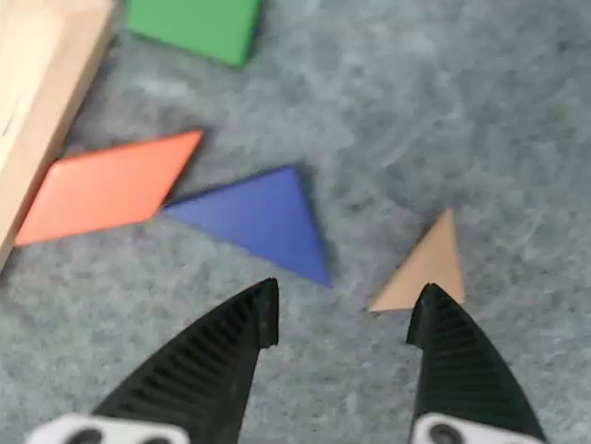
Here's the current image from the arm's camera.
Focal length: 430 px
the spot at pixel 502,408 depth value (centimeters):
8.0
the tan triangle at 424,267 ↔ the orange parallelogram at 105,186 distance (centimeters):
11.6
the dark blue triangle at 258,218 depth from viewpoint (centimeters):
15.2
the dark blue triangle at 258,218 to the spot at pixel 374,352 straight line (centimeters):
7.7
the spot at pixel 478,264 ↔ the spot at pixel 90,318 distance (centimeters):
15.3
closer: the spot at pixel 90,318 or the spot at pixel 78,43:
spot at pixel 78,43
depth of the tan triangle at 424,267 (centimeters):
15.8
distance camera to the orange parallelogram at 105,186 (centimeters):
14.5
